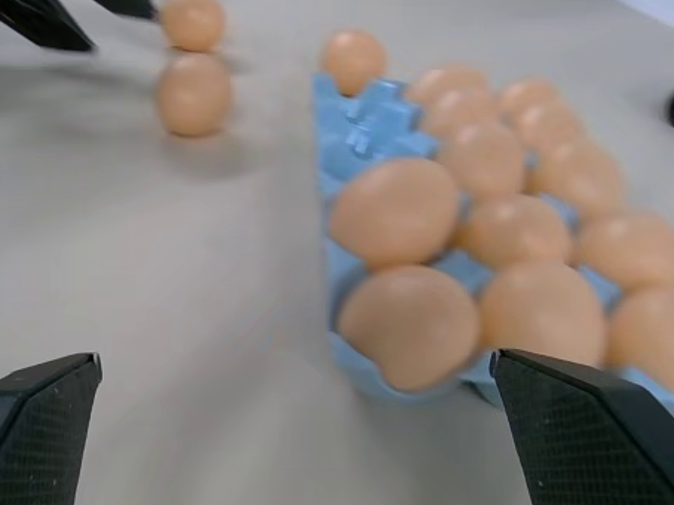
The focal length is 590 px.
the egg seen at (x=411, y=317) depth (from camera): 0.186 m
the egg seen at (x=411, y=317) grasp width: 0.041 m
